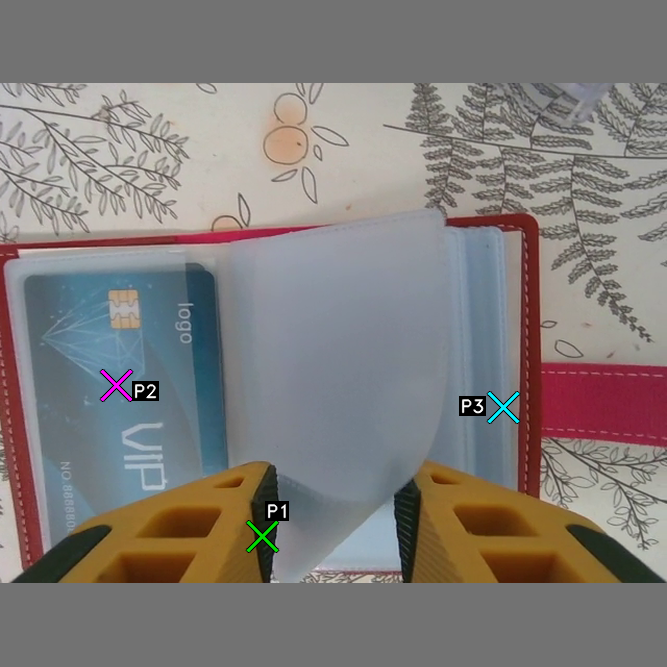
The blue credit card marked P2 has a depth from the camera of 0.120 m.
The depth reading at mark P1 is 0.080 m.
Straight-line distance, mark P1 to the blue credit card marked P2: 0.069 m.
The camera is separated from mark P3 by 0.116 m.
